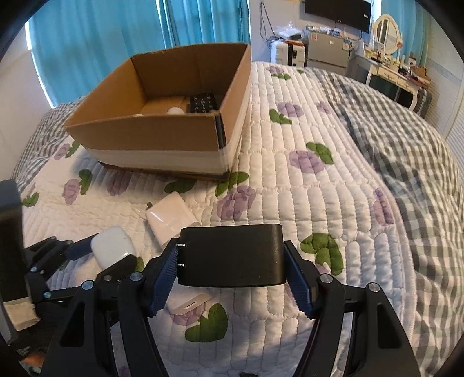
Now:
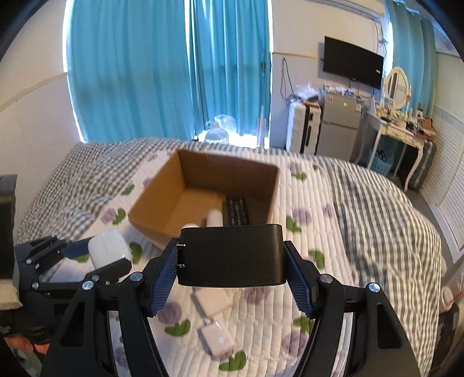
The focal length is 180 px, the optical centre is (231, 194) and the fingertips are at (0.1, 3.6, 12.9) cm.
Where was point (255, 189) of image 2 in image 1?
[225, 79]
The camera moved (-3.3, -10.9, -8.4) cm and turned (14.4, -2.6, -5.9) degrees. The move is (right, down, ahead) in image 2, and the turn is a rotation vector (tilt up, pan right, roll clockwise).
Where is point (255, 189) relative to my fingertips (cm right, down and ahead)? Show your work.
In image 1: (225, 79)
Lens distortion: too large to triangulate
Estimated depth ~ 38.7 cm
Right of the camera = (x - centre x) * depth / focal length = (255 - 231) * 38.7 / 180 = 5.2 cm
Down from the camera = (y - centre y) * depth / focal length = (189 - 194) * 38.7 / 180 = -1.1 cm
Offset = (right, down, depth) - fingertips = (5.2, -1.1, 38.7) - (0.1, 3.6, 12.9) = (5.1, -4.7, 25.8) cm
Between the fingers? no
